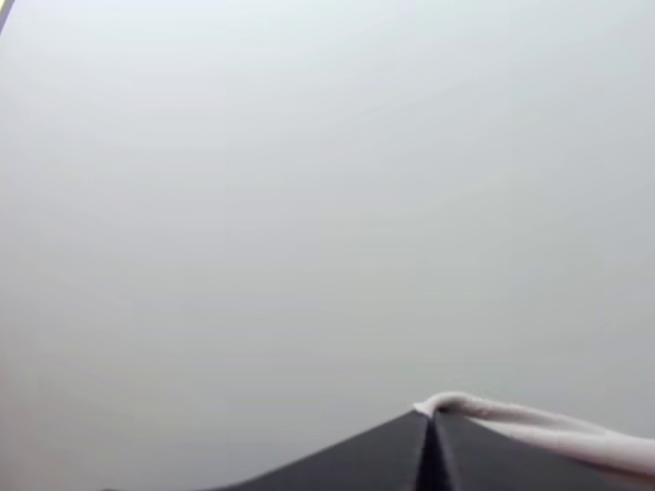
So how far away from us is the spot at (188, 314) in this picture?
61.2 cm.
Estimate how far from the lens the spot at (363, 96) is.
61.2 cm.
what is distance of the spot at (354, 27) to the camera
61.9 cm.
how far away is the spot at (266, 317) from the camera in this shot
60.6 cm.
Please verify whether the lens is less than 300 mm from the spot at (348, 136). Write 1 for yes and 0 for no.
0
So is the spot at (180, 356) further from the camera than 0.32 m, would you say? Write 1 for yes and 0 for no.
1
